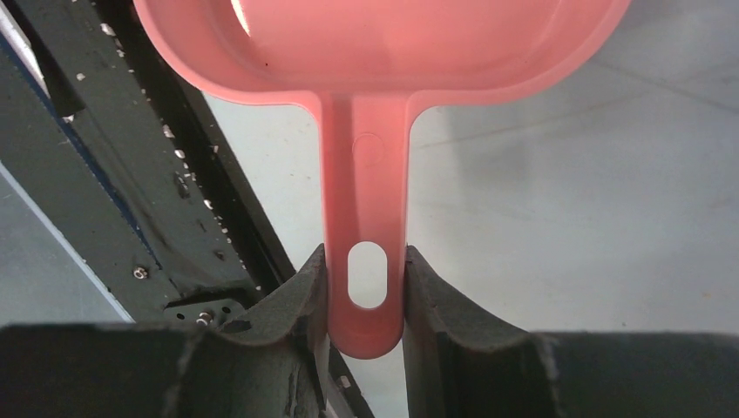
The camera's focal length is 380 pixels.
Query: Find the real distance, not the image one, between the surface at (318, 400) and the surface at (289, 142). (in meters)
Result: 0.141 m or so.
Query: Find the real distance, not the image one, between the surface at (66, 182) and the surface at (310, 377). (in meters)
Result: 0.239 m or so.
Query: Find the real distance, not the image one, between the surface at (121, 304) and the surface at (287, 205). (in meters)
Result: 0.168 m or so.
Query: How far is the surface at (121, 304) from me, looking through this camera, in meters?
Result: Its depth is about 0.280 m.
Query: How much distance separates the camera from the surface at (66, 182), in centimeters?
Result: The surface at (66, 182) sits about 22.9 cm away.
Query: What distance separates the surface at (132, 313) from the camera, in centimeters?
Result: Estimated at 28.3 cm.
